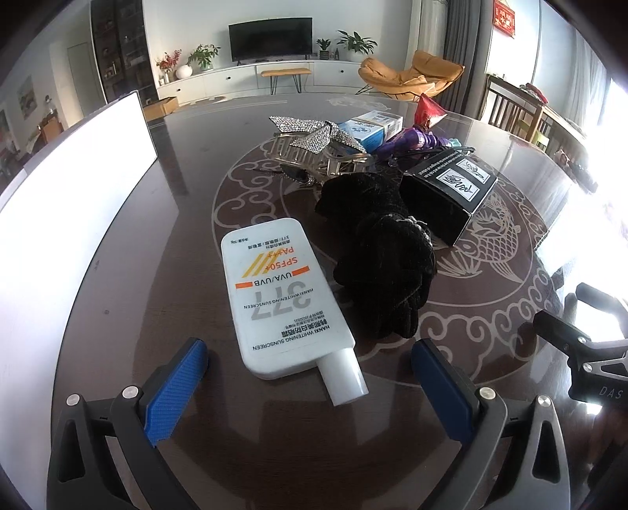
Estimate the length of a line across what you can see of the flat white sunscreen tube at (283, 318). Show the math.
Physical size ~ 4.3 cm
Endpoints: (235, 332), (337, 303)
Size in the image = sqrt((337 - 235)**2 + (332 - 303)**2) = 106 px
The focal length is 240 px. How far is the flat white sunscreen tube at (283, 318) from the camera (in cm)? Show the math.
Distance from the camera = focal length * physical size / size in the image = 240 * 4.3 / 106 = 9.7 cm
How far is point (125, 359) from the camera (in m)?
0.107
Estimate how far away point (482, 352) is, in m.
0.109
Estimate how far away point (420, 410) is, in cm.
9.5
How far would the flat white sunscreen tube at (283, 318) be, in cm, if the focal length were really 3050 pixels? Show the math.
Distance from the camera = focal length * physical size / size in the image = 3050 * 4.3 / 106 = 123.7 cm
